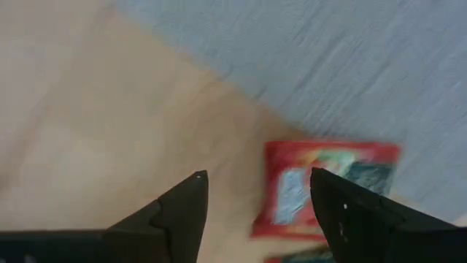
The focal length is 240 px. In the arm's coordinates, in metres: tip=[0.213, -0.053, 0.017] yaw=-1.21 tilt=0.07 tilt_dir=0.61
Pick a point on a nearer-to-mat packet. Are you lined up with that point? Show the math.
Nearer-to-mat packet: pixel (290, 193)
Where the gripper would land: (254, 156)
Offset right in the image ≈ 0.020 m
Offset up in the image ≈ -0.019 m
Image right, in the arm's axes = (cos(yaw), sin(yaw)) = (cos(-1.21), sin(-1.21)) = (0.353, -0.936)
Image up, in the arm's axes = (-sin(yaw), cos(yaw)) = (0.936, 0.353)
Move = offset right × image right + offset up × image up = 0.020 × (0.353, -0.936) + (-0.019) × (0.936, 0.353) = (-0.011, -0.025) m
Target = tip + move = (0.213, -0.053) + (-0.011, -0.025) = (0.202, -0.078) m
Distance to move = √((-0.011)² + (-0.025)²) = 0.027 m
Lined up (within 0.02 m)? 0.027 ≥ 0.02, so no
